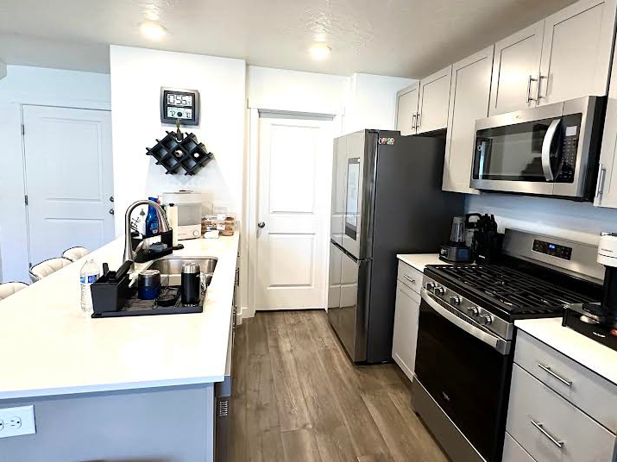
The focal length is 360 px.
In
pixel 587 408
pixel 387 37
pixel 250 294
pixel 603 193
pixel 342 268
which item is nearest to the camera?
pixel 587 408

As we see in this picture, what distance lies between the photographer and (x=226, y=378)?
3.86 ft

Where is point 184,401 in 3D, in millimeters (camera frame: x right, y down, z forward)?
(-355, 493, 1103)

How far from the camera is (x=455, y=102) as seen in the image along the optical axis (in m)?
2.44

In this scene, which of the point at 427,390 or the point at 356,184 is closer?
the point at 427,390

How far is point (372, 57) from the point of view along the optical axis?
285 cm

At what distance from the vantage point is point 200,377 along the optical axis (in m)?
1.05

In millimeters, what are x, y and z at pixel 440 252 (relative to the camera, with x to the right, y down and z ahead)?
(948, 153, 2542)

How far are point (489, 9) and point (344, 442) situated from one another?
2.56 meters

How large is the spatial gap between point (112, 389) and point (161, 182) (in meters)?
2.44

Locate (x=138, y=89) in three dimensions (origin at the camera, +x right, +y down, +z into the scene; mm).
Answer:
(-1381, -1172, 3059)

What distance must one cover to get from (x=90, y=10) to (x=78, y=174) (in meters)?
2.15

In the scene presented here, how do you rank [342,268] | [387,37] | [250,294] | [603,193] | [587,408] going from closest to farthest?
[587,408]
[603,193]
[387,37]
[342,268]
[250,294]

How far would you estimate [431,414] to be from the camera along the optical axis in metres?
2.06

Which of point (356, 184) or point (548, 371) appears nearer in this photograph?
point (548, 371)

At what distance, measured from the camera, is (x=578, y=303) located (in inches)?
59.1

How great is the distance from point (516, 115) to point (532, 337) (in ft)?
3.67

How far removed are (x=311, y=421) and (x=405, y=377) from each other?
839 mm

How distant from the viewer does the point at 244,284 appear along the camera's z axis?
3682 mm

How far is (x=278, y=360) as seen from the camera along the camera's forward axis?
2.92 metres

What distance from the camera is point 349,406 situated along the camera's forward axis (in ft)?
7.79

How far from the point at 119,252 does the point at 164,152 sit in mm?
1051

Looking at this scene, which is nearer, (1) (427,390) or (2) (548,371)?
(2) (548,371)
